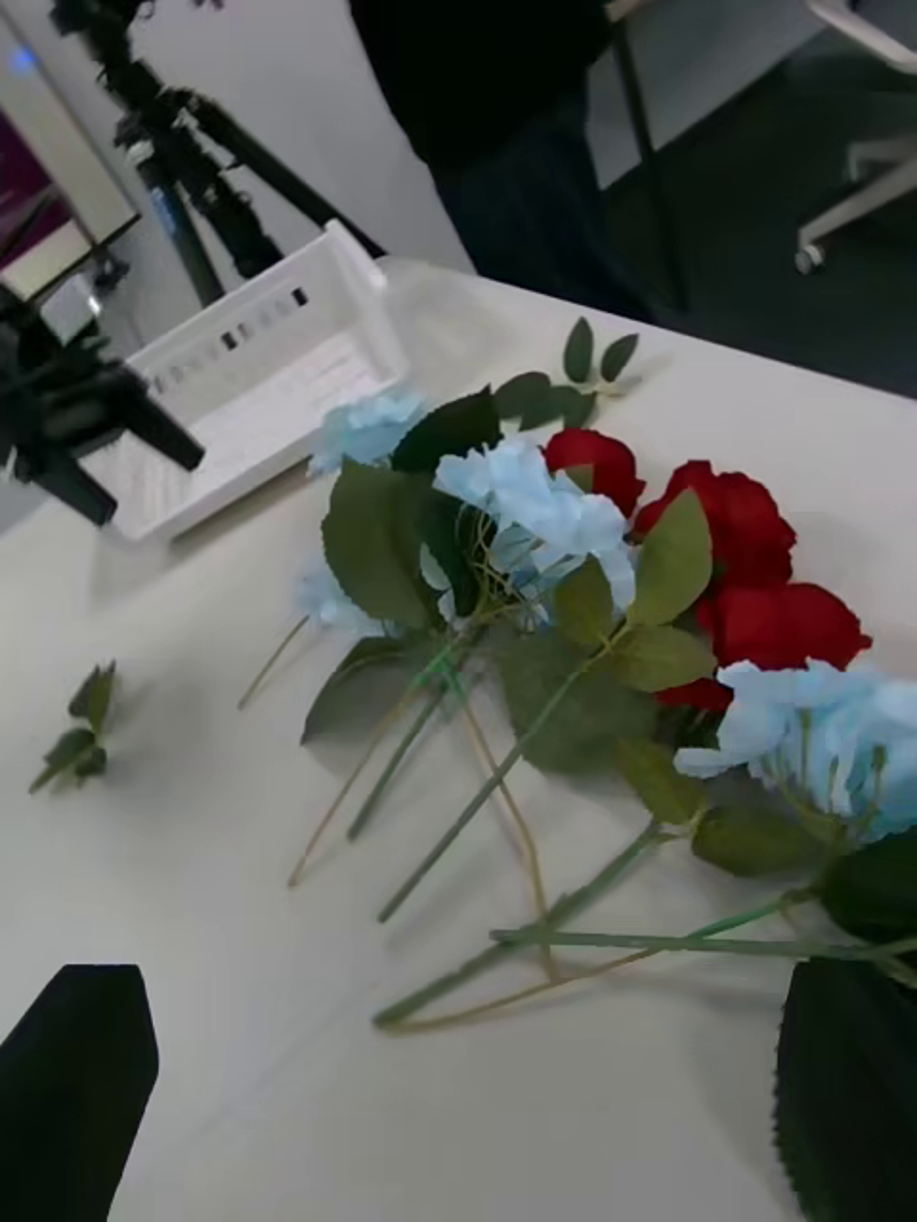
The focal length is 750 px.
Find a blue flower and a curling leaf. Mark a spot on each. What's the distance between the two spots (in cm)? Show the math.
Blue flower: at (539, 520), depth ≈ 39.1 cm
Curling leaf: at (677, 562), depth ≈ 38.2 cm
Gap in the image plane ≈ 7.3 cm
Depth gap = 39.1 - 38.2 = 0.9 cm
Distance = sqrt(gap in the image plane^2 + depth gap^2) = sqrt(7.3^2 + 0.9^2) = 7.4 cm
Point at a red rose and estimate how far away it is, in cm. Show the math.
Location: (612, 468)
Edges: (554, 437), (642, 491)
Apparent size = sqrt((642 - 554)^2 + (491 - 437)^2) = 103 px
Physical size ≈ 6.9 cm
Depth = focal length * physical size / apparent size = 750 * 6.9 / 103 = 50.2 cm
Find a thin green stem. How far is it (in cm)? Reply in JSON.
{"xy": [577, 902], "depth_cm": 36.9}
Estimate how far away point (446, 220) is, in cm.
238.4
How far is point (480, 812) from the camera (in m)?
0.426
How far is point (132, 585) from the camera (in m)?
0.771
